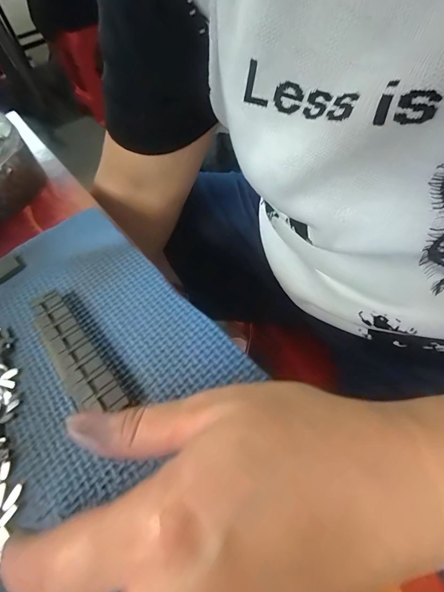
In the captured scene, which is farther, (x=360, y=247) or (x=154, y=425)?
(x=360, y=247)

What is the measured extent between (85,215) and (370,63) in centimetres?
22.3

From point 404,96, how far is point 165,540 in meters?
0.170

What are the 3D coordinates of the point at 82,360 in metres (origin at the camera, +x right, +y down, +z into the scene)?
(-0.076, 0.035, 0.166)

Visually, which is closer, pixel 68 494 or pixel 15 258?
pixel 68 494

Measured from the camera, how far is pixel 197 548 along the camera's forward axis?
79mm

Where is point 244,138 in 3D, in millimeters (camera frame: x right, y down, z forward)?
(14, -95, 184)

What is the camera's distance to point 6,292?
0.216 meters

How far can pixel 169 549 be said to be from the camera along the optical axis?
0.079m

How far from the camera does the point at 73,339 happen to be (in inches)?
6.87

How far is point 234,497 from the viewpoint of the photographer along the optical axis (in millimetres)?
83

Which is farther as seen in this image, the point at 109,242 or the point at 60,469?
the point at 109,242

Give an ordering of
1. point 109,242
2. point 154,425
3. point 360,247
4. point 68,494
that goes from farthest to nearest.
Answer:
point 109,242
point 360,247
point 68,494
point 154,425

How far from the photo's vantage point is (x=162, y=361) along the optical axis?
17.0 centimetres

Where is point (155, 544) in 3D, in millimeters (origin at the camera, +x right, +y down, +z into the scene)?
(-17, 65, 80)

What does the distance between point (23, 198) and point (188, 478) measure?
302mm

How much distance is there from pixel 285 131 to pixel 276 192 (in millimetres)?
33

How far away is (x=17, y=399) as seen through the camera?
0.551 ft

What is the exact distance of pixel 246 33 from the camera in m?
0.150

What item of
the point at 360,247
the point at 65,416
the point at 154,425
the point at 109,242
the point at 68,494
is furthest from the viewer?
the point at 109,242

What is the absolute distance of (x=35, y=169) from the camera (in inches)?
11.52

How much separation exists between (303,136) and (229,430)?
14.4 cm
